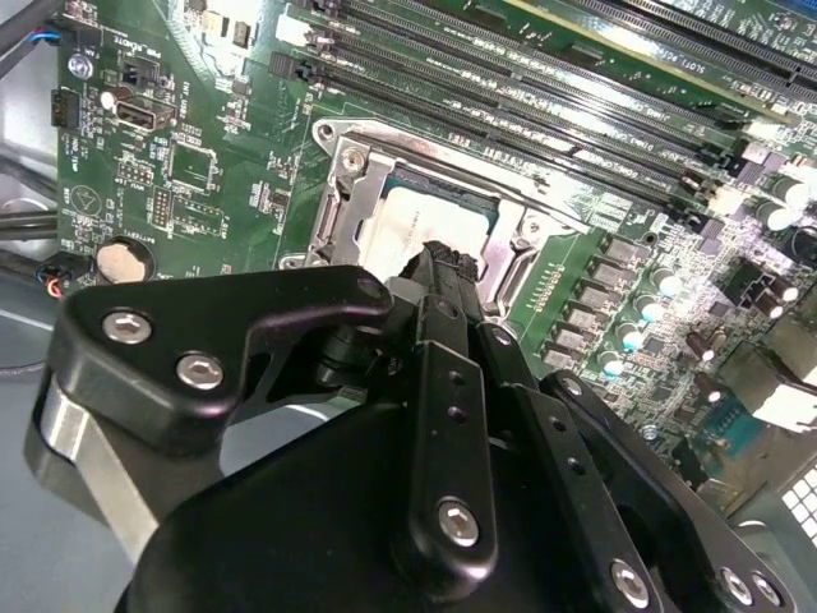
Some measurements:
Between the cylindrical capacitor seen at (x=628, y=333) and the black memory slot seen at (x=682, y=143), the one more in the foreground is the black memory slot.
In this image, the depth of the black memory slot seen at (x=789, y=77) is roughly 15.1 cm.
